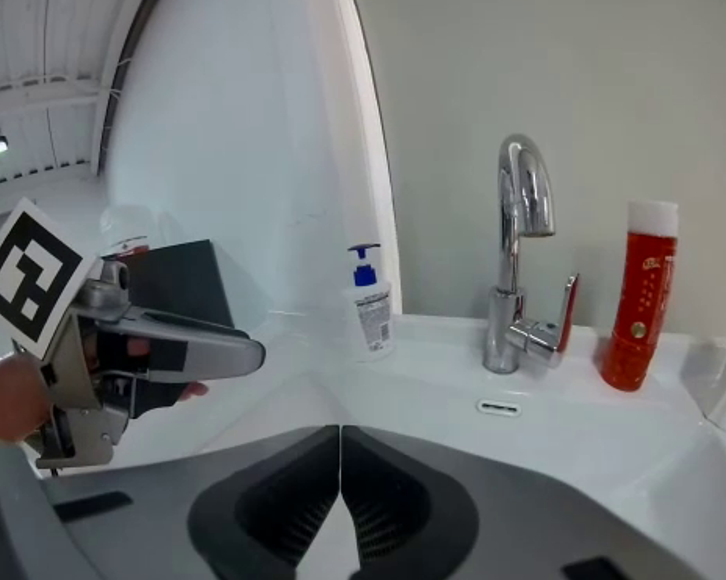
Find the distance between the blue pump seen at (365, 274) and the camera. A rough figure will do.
About 32 centimeters
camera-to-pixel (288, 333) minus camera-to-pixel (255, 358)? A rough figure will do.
About 32 centimeters
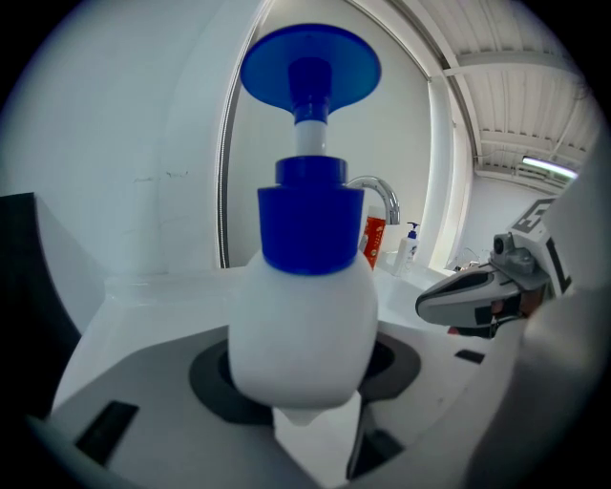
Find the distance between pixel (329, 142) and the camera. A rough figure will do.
About 46 centimeters
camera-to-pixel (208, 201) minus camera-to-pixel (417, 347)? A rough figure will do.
About 19 centimeters
